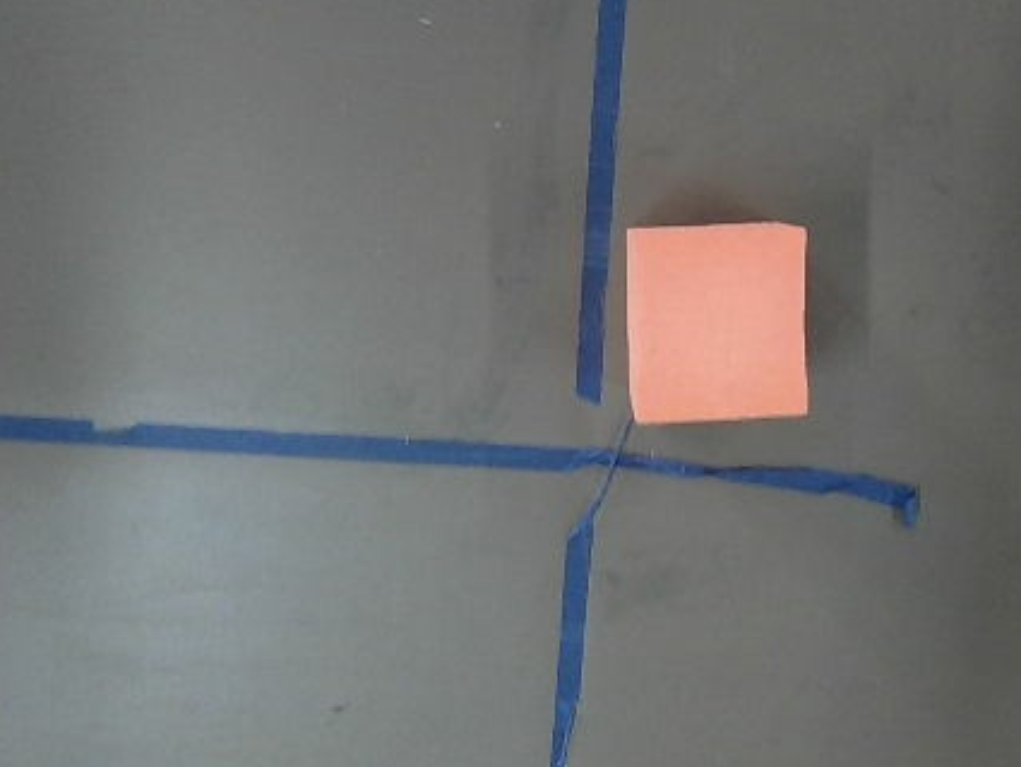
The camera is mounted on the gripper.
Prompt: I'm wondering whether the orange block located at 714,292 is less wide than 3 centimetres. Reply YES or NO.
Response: NO

